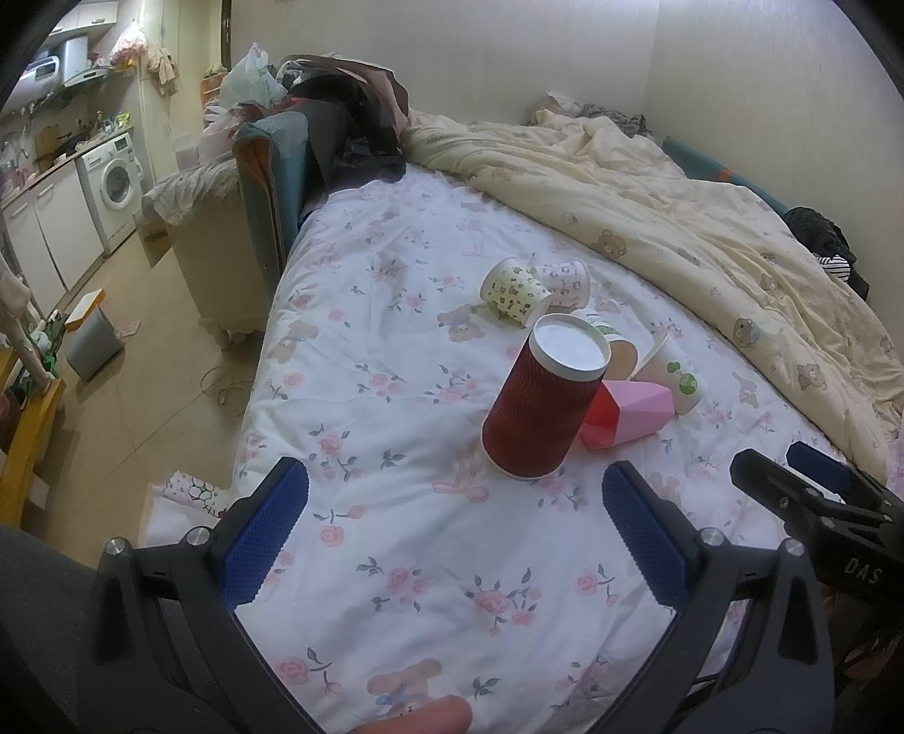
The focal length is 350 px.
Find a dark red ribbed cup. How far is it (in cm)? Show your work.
Pixel: (535, 419)
Edges: (507, 377), (583, 417)
Span in the image = sqrt((583 - 507)^2 + (417 - 377)^2) = 86 px
Real span: about 6.4 cm
Depth = focal length * real span / span in the image = 350 * 6.4 / 86 = 26.0 cm
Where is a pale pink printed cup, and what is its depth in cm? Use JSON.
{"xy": [566, 279], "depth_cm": 43.4}
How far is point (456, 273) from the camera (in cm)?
49.3
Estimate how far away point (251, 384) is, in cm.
87.4
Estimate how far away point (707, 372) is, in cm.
39.1
